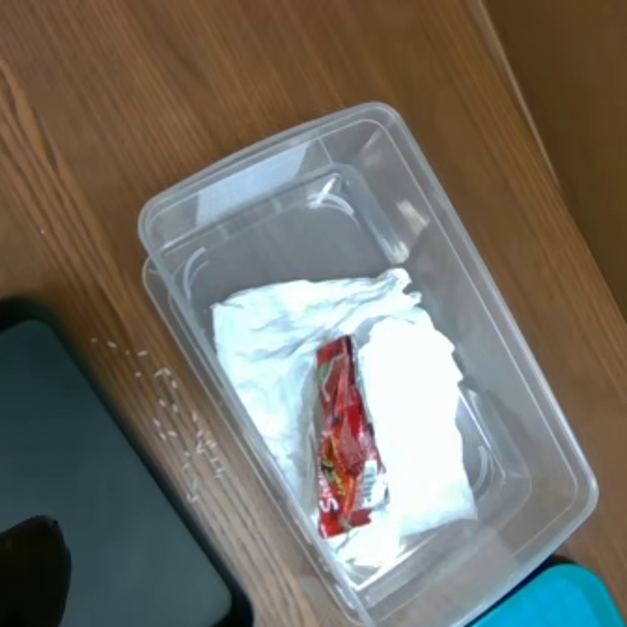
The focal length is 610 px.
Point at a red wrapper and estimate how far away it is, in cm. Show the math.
Position in the image: (351, 478)
Opposite edges: (346, 336), (353, 527)
Size in pixels = √((353 − 346)² + (527 − 336)²) = 191 px
Physical size ≈ 13.0 cm
Depth = focal length × physical size / size in pixels = 610 × 13.0 / 191 = 41.5 cm
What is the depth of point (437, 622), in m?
0.38
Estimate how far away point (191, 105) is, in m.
0.46
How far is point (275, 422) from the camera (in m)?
0.43
